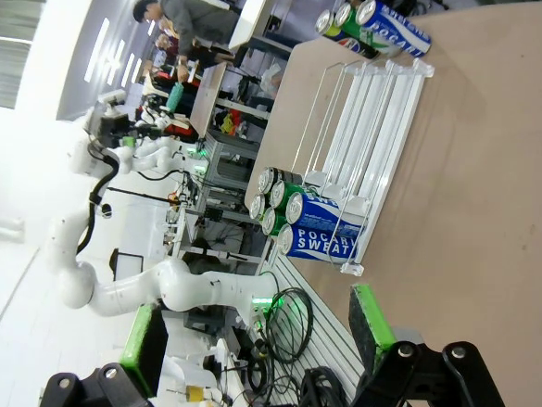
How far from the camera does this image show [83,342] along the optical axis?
2579 mm

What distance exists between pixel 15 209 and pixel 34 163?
2.175 ft

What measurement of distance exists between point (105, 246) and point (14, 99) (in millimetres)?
2529

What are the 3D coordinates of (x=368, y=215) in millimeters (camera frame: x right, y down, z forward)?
(168, 21, 566)

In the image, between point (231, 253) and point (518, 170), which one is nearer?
point (518, 170)

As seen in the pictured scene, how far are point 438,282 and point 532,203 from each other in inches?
6.61

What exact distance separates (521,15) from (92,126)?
93.7 centimetres

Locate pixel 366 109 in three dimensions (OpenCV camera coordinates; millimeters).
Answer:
(188, -186, 631)

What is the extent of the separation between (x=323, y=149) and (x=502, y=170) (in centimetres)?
45.7

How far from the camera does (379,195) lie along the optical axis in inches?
21.69

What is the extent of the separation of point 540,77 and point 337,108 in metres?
0.484

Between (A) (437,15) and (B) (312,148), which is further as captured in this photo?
(B) (312,148)

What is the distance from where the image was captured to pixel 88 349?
2526 millimetres

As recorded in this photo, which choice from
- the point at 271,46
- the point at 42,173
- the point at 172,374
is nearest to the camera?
the point at 172,374

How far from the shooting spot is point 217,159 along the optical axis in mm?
2706

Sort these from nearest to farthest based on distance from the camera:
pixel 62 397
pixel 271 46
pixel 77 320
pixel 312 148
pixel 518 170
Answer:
pixel 62 397 → pixel 518 170 → pixel 312 148 → pixel 271 46 → pixel 77 320

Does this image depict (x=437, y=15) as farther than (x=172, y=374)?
No

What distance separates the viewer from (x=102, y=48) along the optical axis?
14.537ft

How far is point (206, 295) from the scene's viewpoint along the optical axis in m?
1.010

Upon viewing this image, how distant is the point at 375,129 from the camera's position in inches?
23.37

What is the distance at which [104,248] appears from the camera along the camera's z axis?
373.2 centimetres

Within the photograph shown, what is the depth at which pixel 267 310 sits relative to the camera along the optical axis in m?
1.092

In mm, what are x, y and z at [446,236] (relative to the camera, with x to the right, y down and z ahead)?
(239, 45, 416)
